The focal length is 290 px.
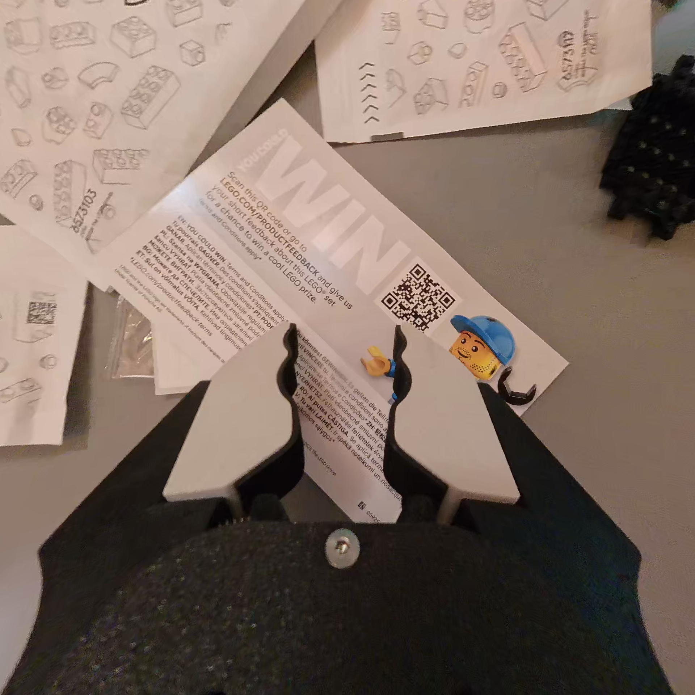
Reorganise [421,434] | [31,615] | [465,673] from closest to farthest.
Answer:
[465,673], [421,434], [31,615]

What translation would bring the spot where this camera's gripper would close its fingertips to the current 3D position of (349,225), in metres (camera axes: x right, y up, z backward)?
(0.002, 0.053, -0.007)

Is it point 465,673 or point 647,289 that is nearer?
point 465,673

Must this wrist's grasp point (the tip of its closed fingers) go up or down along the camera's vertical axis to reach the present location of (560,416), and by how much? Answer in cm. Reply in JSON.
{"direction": "down", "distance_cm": 4.3}

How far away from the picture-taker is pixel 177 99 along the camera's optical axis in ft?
0.45

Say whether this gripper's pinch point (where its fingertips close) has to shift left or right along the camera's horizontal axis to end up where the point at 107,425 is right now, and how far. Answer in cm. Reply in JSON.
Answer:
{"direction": "left", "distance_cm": 11.8}

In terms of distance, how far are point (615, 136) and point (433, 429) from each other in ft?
0.65

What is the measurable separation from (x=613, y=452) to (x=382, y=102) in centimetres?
21.4

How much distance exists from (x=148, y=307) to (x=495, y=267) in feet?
0.58

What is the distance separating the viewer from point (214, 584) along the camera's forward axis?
0.146ft

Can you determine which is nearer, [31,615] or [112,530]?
[112,530]

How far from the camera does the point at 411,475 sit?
0.225 ft

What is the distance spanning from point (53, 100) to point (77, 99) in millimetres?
12

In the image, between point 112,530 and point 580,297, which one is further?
point 580,297

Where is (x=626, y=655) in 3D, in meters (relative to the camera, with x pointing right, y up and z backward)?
(0.040, -0.044, -0.042)

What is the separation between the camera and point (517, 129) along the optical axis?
15.6 centimetres

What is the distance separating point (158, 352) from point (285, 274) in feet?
0.25

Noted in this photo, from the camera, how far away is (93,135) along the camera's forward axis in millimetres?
139

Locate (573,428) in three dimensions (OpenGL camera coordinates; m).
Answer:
(0.110, -0.040, -0.142)

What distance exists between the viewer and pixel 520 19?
147mm

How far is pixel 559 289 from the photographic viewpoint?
147 mm

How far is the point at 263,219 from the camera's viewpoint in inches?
5.86

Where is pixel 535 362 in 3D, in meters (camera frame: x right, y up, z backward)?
(0.092, -0.008, -0.143)

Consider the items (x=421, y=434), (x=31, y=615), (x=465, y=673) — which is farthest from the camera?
(x=31, y=615)

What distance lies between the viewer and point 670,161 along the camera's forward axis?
15.1cm

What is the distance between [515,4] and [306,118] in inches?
4.64

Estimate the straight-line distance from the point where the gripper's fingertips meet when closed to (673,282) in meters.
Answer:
0.17
